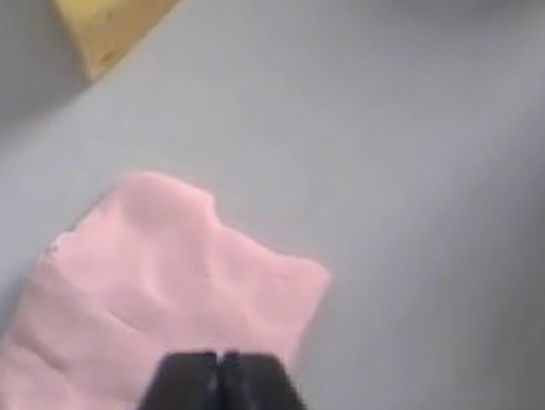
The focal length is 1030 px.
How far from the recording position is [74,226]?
0.228m

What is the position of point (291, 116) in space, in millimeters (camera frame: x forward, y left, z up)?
(234, -4, 20)

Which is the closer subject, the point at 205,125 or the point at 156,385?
the point at 156,385

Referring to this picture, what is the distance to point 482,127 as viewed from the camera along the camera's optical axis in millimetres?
237

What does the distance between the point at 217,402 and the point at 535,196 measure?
151 millimetres

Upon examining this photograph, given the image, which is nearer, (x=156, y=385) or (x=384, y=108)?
(x=156, y=385)

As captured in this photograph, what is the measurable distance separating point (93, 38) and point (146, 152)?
0.034 meters

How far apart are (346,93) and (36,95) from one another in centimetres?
7.0

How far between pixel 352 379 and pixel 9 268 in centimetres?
7.9

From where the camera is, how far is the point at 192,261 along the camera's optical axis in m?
0.224

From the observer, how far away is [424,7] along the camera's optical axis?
9.40 inches

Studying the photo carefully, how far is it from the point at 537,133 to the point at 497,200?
0.059ft

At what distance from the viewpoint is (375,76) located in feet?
0.775

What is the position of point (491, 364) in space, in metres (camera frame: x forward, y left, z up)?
(0.233, -0.048, -0.035)

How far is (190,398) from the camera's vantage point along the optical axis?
10.3 cm

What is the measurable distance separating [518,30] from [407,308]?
0.069 m

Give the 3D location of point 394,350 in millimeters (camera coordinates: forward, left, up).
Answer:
(231, -27, -32)

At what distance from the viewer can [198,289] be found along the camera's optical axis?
8.77 inches

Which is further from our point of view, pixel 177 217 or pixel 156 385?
pixel 177 217

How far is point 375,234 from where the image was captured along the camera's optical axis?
233mm

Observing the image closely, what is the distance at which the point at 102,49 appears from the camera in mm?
215
